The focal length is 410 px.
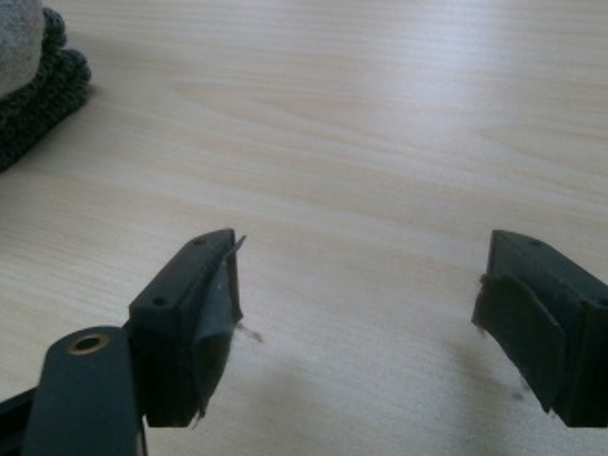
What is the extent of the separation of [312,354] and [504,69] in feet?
0.475

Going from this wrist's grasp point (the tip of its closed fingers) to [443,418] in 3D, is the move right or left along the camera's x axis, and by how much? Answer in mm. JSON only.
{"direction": "right", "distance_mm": 22}

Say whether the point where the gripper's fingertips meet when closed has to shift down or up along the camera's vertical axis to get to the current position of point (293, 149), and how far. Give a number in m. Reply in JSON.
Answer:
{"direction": "up", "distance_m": 0.039}

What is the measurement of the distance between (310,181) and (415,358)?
0.247 feet

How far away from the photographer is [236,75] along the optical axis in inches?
8.06

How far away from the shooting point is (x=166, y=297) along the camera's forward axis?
67 mm

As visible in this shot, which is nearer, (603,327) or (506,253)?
(603,327)

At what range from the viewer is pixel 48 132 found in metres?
0.200

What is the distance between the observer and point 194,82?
0.207m

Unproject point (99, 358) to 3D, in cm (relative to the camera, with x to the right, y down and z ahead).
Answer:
(-3.0, 1.9, 6.2)

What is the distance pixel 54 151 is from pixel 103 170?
3.2 cm

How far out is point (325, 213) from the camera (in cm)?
14.8

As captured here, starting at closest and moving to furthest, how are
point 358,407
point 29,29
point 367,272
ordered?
point 358,407 → point 367,272 → point 29,29

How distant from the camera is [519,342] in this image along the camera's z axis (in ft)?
0.254

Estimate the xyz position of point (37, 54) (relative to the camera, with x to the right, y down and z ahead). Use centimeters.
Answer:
(-10.6, -6.9, 16.8)

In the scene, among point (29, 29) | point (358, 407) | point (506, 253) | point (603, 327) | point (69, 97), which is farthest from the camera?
point (69, 97)

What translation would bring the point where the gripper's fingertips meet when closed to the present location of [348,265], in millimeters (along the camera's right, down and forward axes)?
(0, 6, 24)

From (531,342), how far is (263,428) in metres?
0.072

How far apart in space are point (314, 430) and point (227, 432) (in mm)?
24

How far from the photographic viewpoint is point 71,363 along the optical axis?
0.198 feet

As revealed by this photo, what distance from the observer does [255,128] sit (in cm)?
18.0

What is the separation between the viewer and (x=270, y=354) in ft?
0.402

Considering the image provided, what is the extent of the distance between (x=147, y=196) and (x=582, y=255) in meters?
0.156

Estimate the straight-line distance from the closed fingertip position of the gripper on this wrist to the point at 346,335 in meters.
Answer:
0.027

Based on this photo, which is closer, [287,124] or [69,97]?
[287,124]

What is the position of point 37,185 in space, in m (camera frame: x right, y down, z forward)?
(-0.114, -0.018, 0.182)
